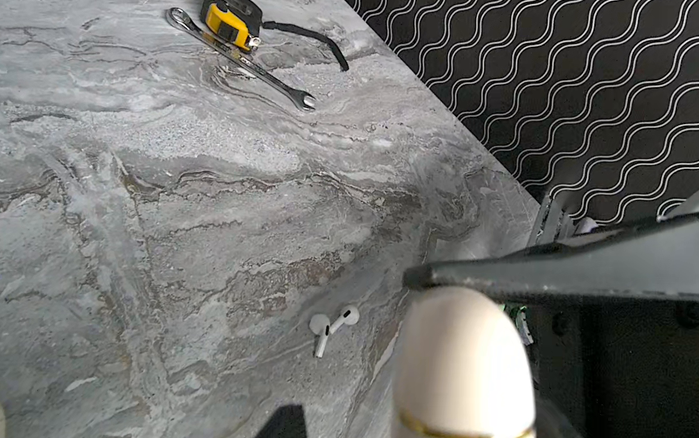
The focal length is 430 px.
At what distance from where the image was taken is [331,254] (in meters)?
0.432

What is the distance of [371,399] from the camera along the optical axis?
0.371 m

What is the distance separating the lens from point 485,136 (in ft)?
2.421

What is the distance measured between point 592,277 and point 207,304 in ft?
1.003

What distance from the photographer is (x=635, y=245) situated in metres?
0.100

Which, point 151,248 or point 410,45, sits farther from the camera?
point 410,45

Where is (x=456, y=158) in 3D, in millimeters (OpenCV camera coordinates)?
(167, -89, 638)

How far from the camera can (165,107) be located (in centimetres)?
43.3

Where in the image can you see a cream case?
(463, 423)

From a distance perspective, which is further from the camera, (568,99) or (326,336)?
(568,99)

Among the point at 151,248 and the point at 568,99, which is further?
the point at 568,99

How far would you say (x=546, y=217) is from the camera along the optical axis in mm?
674

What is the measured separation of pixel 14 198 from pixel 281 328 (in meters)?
0.199

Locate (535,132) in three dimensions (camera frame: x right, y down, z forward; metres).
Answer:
(0.317, -0.138, 0.680)

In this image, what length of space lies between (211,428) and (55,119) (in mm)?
253

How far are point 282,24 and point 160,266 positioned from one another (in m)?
0.375

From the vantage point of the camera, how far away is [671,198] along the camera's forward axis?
588 mm

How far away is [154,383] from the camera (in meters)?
0.311
